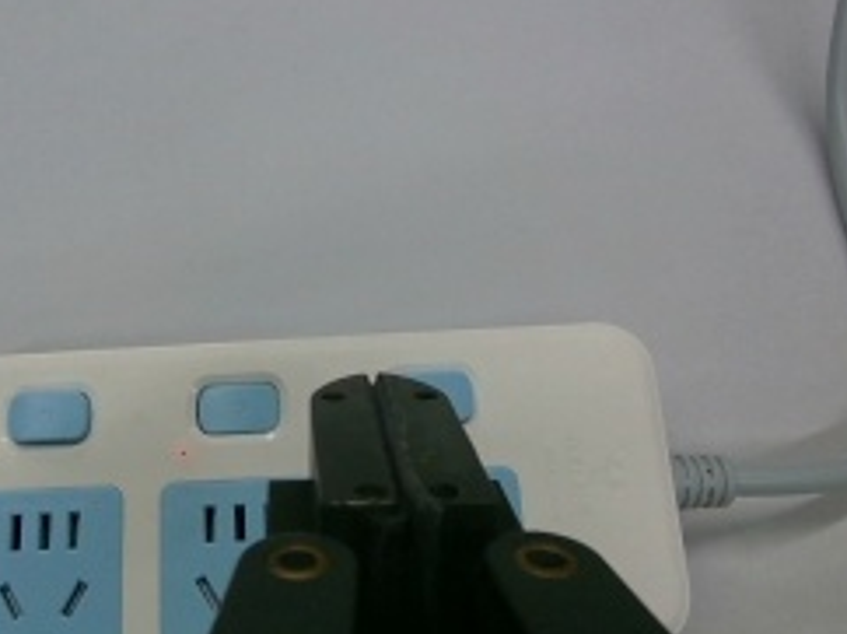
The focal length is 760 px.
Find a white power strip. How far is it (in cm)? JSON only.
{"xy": [96, 460], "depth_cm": 17.1}
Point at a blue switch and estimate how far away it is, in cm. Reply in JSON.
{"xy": [236, 408], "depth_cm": 17.3}
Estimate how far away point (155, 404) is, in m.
0.174
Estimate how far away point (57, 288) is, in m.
0.230
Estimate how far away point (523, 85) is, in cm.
25.8
